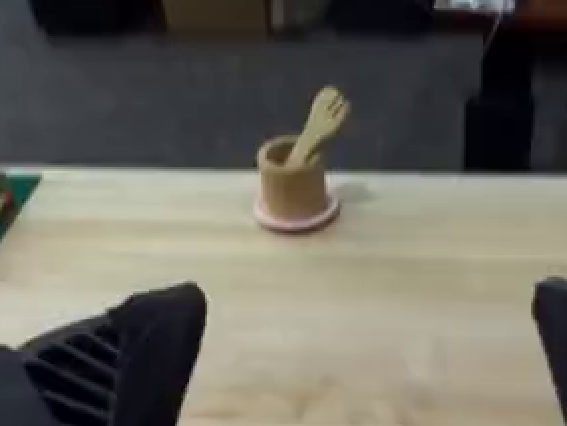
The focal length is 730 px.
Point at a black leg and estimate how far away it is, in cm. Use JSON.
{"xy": [500, 106], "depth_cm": 154.0}
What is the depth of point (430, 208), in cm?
67.8
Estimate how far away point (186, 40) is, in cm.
330.4
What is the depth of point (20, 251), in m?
0.647
